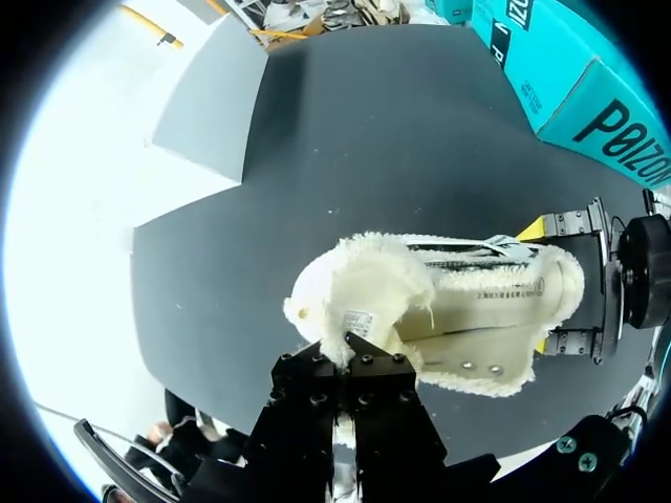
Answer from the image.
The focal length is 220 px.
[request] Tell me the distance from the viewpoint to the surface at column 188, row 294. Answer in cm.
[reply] Measured from the camera, the surface at column 188, row 294 is 28.1 cm away.
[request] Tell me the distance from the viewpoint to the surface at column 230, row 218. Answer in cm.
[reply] Measured from the camera, the surface at column 230, row 218 is 25.9 cm away.
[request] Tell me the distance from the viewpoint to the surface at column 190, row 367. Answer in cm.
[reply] Measured from the camera, the surface at column 190, row 367 is 28.3 cm away.
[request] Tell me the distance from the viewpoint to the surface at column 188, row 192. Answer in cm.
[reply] Measured from the camera, the surface at column 188, row 192 is 24.0 cm away.
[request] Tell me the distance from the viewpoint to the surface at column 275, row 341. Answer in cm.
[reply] Measured from the camera, the surface at column 275, row 341 is 23.2 cm away.
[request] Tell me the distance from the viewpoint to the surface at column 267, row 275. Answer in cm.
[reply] Measured from the camera, the surface at column 267, row 275 is 23.8 cm away.
